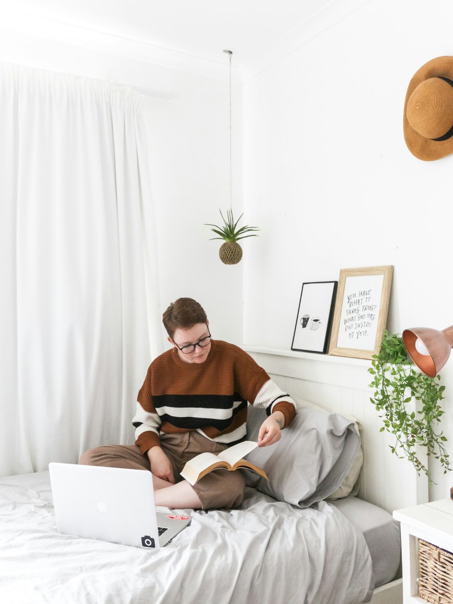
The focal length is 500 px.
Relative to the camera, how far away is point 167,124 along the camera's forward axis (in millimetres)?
2653

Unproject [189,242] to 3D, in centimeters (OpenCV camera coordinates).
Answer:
(-20, -32, 270)

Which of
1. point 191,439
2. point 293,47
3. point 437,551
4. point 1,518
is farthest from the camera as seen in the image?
point 293,47

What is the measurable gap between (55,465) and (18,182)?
51.1 inches

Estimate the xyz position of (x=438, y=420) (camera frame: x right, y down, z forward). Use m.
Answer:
(0.70, 0.39, 1.66)

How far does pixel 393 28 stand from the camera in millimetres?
1930

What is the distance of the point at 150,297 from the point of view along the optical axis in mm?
2461

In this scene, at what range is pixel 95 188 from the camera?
2342mm

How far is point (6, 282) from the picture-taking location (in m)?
2.17

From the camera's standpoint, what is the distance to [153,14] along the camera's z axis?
2.28 metres

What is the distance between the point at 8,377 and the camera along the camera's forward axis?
84.9 inches

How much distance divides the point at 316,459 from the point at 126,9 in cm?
206

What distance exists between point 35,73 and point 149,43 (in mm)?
626

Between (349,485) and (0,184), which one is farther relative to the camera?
(0,184)

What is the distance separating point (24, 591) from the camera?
1.20m

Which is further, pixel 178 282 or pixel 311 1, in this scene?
pixel 178 282

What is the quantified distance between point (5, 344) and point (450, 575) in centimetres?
182

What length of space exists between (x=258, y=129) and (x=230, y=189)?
35 cm

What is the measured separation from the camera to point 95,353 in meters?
2.29

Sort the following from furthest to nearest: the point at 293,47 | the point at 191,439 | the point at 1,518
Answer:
the point at 293,47, the point at 191,439, the point at 1,518

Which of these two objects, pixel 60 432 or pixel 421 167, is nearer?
pixel 421 167

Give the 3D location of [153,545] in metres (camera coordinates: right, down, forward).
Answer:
(-0.20, 0.68, 1.40)

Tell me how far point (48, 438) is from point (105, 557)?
98 centimetres
